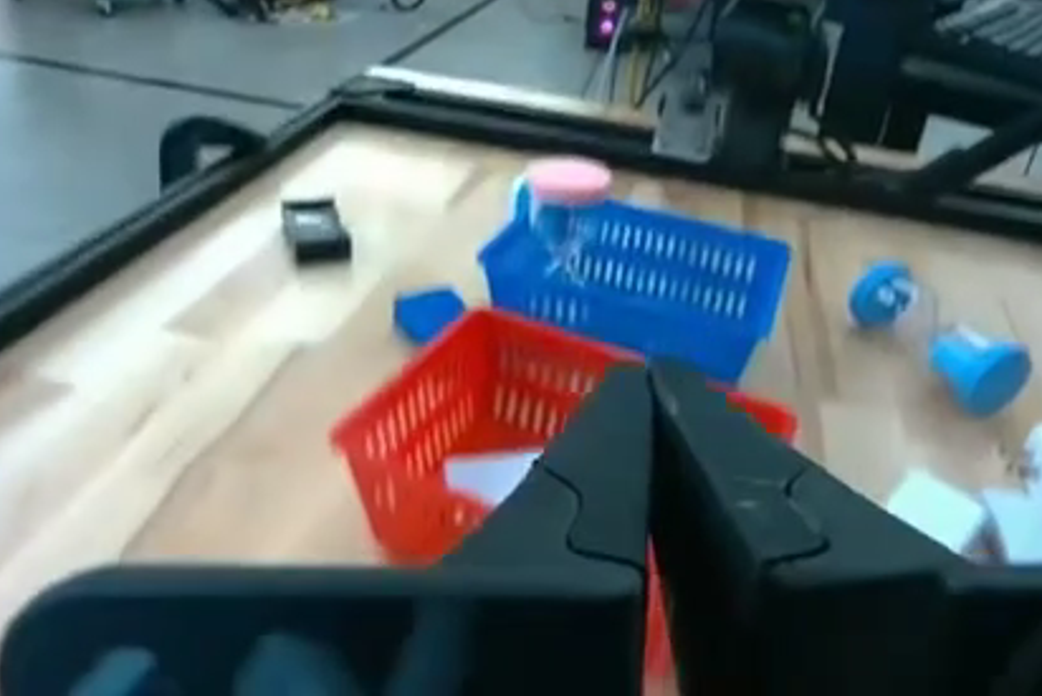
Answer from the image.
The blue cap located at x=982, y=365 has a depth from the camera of 17 in.
